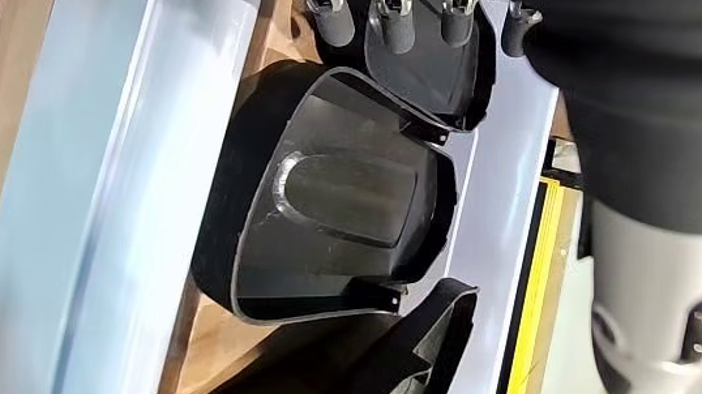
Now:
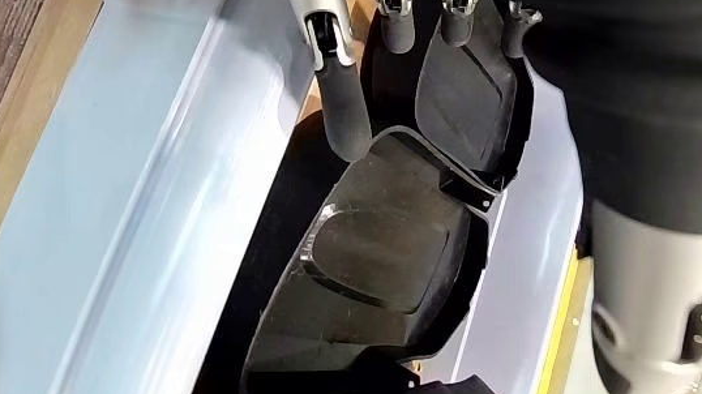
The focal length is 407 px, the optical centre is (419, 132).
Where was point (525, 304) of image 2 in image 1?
[498, 233]
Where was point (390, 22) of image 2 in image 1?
on the gripper
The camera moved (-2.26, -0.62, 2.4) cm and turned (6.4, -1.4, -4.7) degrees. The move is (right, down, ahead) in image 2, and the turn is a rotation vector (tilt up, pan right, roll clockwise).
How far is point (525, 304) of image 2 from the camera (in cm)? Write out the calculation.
In image 1: (498, 233)
Lens distortion: small
With the camera's turn undone = (498, 233) rotated by (-6.4, 1.4, 4.7) degrees = (501, 290)
Disparity in x = 501 - 525 = -24 px
Pixels from centre = 501 - 419 = 82 px
Depth = (focal length × move right - pixels from centre × move ahead) / disparity = (407 × (-2.26) - 82 × 2.4) / (-24) = (-919.82 - 196.8) / (-24) = -1116.62 / (-24) = 46.5 cm
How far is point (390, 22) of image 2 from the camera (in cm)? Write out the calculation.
In image 1: it moves with the camera, so can't triangulate
Depth by eye ≈ 17.4 cm
